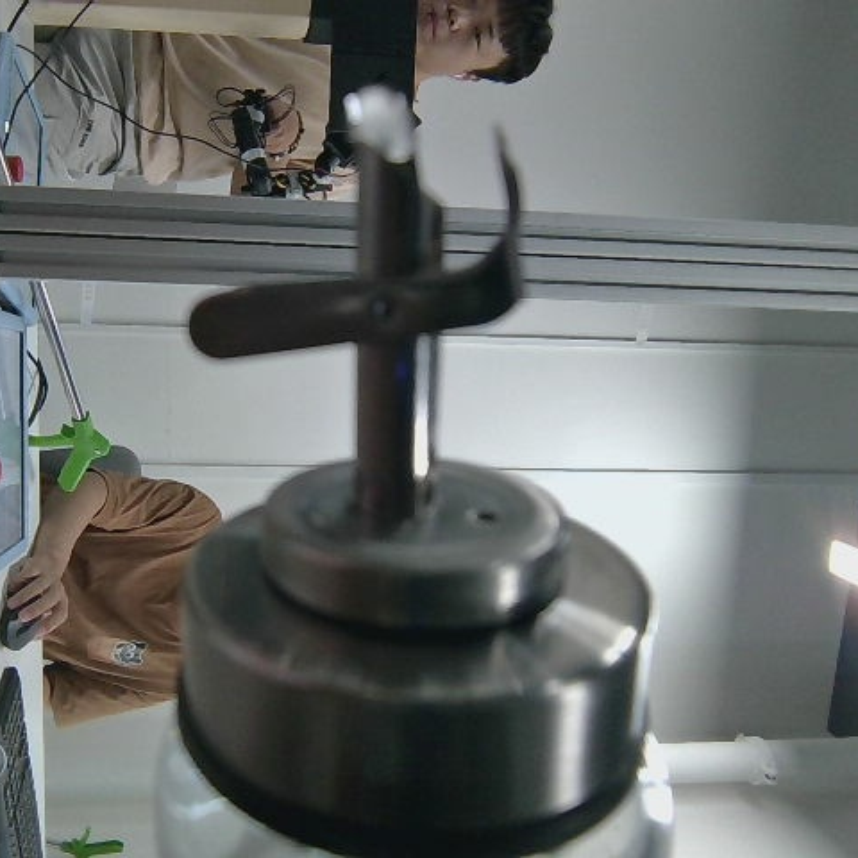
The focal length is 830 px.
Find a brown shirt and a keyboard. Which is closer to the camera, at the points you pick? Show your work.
Brown shirt: pixel (113, 656), depth ≈ 158.1 cm
Keyboard: pixel (9, 794), depth ≈ 106.0 cm
Depths: 106.0 < 158.1
Answer: keyboard
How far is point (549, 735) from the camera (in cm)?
14.9
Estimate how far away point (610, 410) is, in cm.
270.0
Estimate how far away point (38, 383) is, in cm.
125.7
